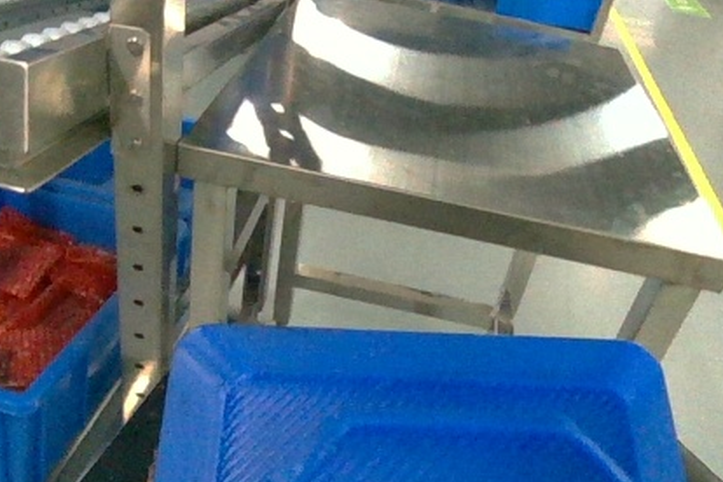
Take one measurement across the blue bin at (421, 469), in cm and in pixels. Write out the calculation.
True size ≈ 4.8 cm
Edges: (158, 469), (683, 469)
Apparent size = 683 - 158 = 525 px
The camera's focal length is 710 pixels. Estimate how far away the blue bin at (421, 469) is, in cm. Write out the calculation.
Depth = focal length · true size / apparent size = 710 · 4.8 / 525 = 6.5 cm
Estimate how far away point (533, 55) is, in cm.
110.1
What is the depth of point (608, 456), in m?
0.063
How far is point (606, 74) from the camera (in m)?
1.073
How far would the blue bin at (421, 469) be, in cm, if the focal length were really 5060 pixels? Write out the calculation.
Depth = focal length · true size / apparent size = 5060 · 4.8 / 525 = 46.3 cm
